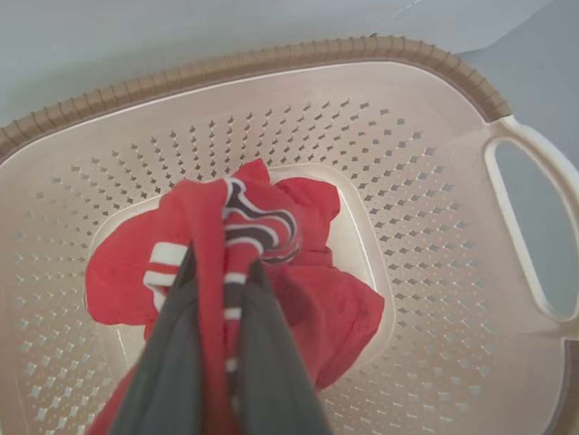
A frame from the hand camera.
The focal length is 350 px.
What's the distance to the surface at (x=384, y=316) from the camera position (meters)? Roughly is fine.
About 0.33 meters.
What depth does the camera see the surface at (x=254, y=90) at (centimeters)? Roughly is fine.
Its depth is about 20 centimeters.
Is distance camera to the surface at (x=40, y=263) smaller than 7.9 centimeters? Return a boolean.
False
